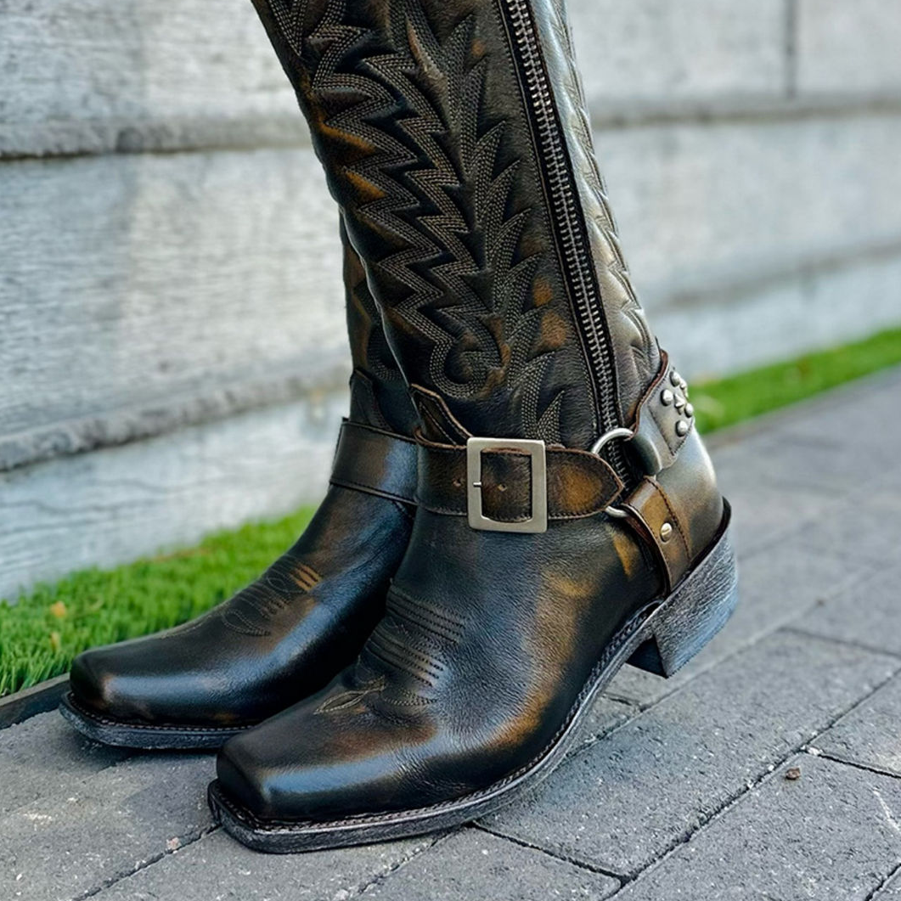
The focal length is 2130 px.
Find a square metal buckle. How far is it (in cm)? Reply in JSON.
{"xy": [534, 482], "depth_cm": 89.4}
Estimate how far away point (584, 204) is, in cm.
89.1
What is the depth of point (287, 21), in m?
0.871
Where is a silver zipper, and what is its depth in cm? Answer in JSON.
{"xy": [554, 157], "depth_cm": 87.9}
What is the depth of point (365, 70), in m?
0.866
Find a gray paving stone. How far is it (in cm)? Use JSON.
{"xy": [228, 899], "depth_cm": 82.7}
